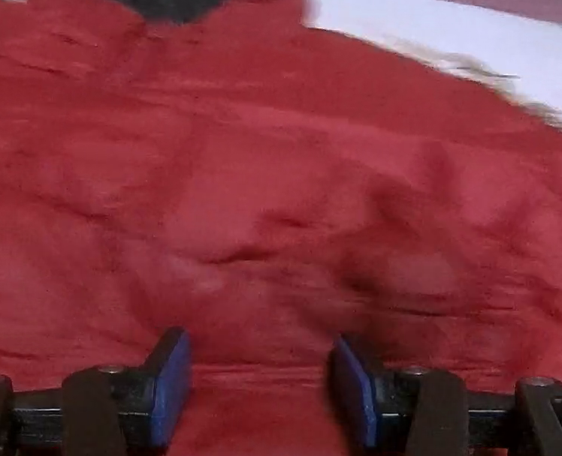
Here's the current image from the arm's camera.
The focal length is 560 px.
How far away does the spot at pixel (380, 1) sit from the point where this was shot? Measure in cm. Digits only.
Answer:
38.1
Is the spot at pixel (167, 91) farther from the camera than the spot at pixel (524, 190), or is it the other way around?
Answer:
spot at pixel (167, 91)
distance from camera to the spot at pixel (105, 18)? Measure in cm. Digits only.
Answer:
28.6
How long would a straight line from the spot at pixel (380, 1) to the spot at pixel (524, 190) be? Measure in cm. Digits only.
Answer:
23.6
